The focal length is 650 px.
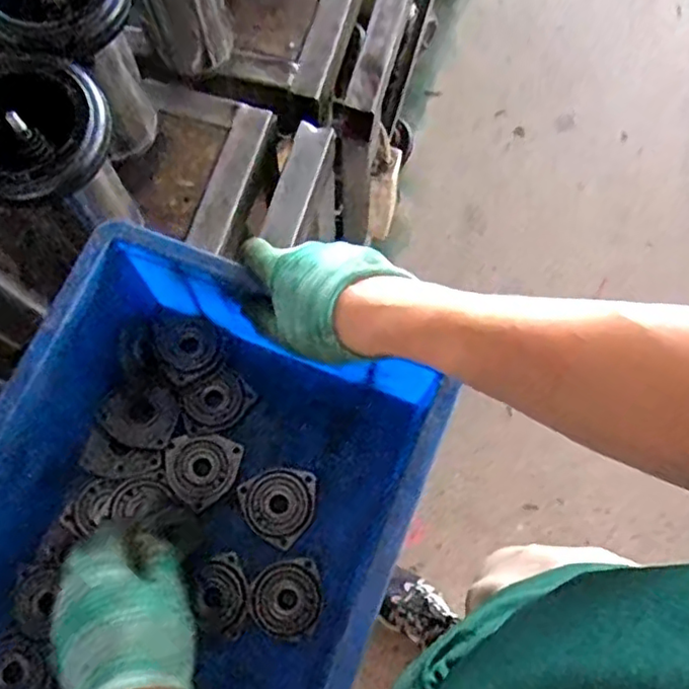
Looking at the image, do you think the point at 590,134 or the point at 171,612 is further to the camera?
the point at 590,134

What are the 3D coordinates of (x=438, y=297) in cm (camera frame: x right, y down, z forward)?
(6.3, -3.2, 43.5)

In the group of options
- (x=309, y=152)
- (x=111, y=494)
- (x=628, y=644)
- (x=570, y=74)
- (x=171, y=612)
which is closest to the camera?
(x=628, y=644)

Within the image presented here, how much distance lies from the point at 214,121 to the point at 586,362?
19.46 inches

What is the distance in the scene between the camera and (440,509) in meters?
1.322

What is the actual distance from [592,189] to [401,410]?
3.813ft

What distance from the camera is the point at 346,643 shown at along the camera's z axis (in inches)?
16.24

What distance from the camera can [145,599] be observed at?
41.0 centimetres

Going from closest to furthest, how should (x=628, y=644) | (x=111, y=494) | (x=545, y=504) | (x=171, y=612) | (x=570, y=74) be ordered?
(x=628, y=644), (x=171, y=612), (x=111, y=494), (x=545, y=504), (x=570, y=74)

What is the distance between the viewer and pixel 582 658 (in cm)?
27.9

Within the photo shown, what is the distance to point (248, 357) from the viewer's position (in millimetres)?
590

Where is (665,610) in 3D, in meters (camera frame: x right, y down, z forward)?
(0.137, 0.113, 0.276)

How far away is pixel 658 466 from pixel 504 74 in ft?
4.642

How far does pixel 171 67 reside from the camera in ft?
2.284

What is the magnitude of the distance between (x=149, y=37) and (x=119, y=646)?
571mm

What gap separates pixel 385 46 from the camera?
2.333ft

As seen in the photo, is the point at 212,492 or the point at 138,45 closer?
the point at 212,492

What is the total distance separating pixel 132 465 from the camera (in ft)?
1.831

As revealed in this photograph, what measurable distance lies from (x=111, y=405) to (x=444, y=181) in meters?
1.297

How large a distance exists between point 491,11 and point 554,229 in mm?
555

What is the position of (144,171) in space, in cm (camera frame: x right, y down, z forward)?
(-21.0, -18.1, 67.8)

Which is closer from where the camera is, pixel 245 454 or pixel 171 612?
pixel 171 612

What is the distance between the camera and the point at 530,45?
60.89 inches
